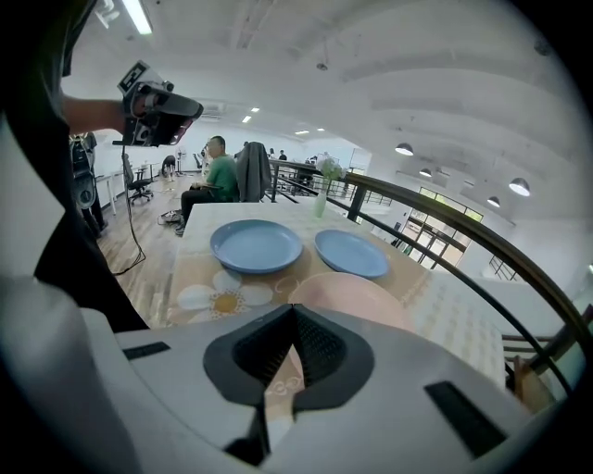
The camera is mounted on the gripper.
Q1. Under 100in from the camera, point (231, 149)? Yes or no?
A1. No.

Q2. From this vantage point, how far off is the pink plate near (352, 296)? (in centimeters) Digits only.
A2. 28.2

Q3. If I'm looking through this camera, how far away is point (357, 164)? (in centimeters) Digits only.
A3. 468.8

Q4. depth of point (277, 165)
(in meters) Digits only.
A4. 1.764

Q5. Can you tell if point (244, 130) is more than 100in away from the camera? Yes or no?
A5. Yes.

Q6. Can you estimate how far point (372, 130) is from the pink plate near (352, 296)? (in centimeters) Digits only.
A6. 513.3

